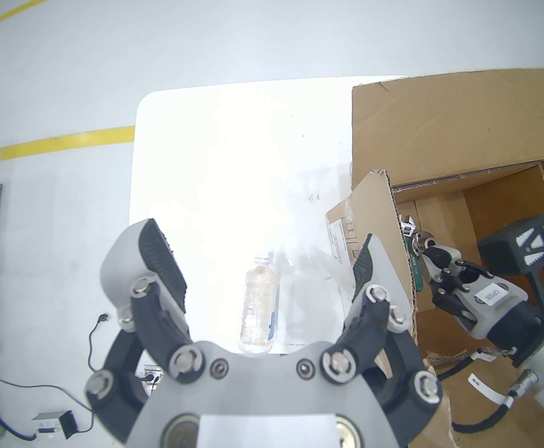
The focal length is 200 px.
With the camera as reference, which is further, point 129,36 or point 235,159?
point 129,36

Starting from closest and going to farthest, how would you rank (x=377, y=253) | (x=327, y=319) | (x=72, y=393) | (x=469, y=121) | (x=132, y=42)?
1. (x=377, y=253)
2. (x=469, y=121)
3. (x=327, y=319)
4. (x=72, y=393)
5. (x=132, y=42)

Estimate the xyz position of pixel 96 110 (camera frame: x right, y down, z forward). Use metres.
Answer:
(-1.020, -0.711, 1.163)

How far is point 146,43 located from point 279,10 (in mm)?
883

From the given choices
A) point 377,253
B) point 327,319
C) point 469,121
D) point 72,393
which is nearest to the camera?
point 377,253

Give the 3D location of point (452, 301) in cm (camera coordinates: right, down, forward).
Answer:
(22.6, 9.0, 22.9)

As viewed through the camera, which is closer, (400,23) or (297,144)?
(297,144)

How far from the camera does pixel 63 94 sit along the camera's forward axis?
1196 mm

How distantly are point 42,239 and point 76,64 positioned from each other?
1.19 m

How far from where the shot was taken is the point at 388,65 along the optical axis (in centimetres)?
113.9

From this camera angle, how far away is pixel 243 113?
474mm

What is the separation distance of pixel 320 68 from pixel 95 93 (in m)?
1.40

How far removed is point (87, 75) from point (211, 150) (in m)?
1.52

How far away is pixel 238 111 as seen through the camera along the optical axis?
0.47 metres

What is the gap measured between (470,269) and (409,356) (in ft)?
0.92

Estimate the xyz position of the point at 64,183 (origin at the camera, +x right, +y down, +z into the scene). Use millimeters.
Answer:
(-1203, -258, 1150)

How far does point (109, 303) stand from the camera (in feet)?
3.47

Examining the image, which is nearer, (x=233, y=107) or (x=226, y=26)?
(x=233, y=107)

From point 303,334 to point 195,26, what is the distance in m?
1.81

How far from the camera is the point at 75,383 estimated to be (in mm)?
1019

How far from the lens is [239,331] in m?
0.41

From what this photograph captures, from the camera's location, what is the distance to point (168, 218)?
44.4cm

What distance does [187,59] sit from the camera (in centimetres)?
119.7
